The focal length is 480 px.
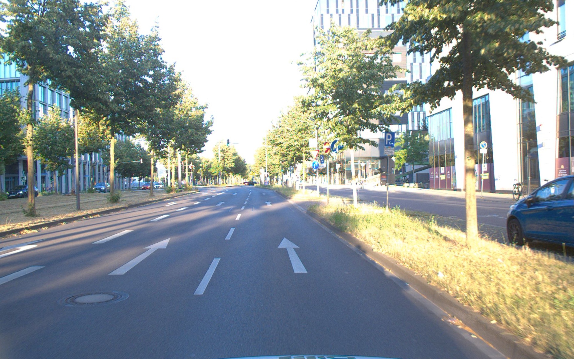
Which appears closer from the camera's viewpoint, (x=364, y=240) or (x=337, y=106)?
(x=364, y=240)

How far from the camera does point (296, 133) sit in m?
39.5

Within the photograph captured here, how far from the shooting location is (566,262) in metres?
7.28

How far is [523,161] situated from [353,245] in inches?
940

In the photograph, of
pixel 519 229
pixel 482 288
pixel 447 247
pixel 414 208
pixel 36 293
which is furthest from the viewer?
pixel 414 208

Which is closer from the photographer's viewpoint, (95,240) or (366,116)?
(95,240)

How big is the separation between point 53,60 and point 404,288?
16218 millimetres

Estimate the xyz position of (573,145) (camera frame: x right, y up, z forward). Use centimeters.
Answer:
(1507, 156, 2580)

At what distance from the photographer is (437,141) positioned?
45169mm

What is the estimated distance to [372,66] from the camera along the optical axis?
1898 cm

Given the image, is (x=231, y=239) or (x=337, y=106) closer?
(x=231, y=239)

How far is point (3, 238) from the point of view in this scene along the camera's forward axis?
42.0 feet

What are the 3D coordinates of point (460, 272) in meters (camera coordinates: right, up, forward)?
(2.26, -1.23, 6.47)

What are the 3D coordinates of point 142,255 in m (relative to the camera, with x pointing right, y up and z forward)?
(-3.03, -1.52, 9.79)

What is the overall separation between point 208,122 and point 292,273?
4206 cm

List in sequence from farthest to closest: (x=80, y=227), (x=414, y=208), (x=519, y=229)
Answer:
1. (x=414, y=208)
2. (x=80, y=227)
3. (x=519, y=229)

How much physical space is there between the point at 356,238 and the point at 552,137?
68.9 ft

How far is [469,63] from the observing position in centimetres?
847

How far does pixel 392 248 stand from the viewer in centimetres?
915

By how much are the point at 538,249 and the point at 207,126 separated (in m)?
43.8

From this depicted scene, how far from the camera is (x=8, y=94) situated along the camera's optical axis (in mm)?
35757

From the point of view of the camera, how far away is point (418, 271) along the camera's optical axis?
7280 millimetres

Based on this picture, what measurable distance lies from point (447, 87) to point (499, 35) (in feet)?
11.3
